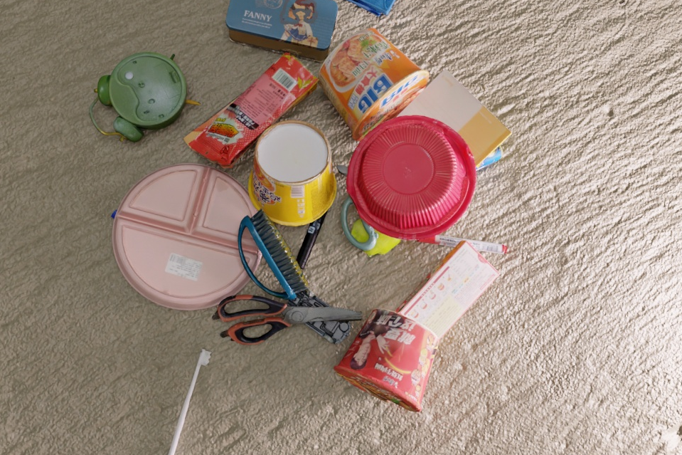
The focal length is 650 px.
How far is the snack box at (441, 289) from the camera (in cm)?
101.4
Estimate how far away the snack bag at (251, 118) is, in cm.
100.4
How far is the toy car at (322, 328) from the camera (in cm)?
99.9
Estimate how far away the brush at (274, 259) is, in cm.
97.2
